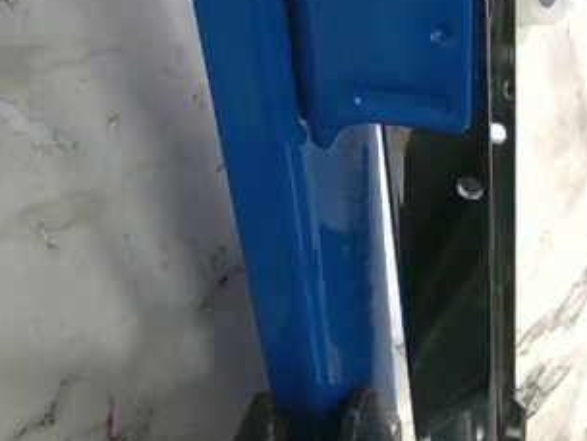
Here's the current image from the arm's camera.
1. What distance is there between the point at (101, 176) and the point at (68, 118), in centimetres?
1.0
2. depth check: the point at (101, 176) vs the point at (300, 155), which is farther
point at (101, 176)
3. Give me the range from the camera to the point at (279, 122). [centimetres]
10.3
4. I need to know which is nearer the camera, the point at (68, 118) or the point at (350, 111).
point at (350, 111)
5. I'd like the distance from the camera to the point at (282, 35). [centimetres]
9.9
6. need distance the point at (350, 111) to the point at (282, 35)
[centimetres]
1.2
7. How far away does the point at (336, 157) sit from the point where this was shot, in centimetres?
11.3
